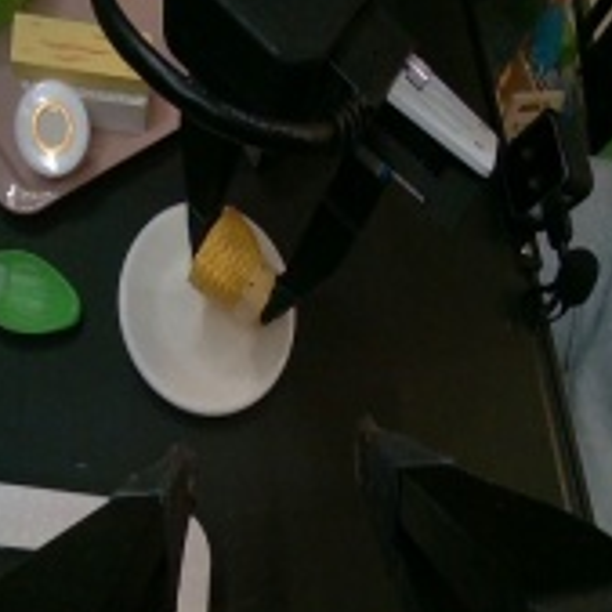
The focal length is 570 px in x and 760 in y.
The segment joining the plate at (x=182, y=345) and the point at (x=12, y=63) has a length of 167 mm.
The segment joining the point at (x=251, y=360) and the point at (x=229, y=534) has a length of 79 mm.
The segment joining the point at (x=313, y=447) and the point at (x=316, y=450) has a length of 3 mm.
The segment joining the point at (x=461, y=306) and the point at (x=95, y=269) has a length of 250 mm.
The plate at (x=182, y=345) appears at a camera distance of 338 mm.
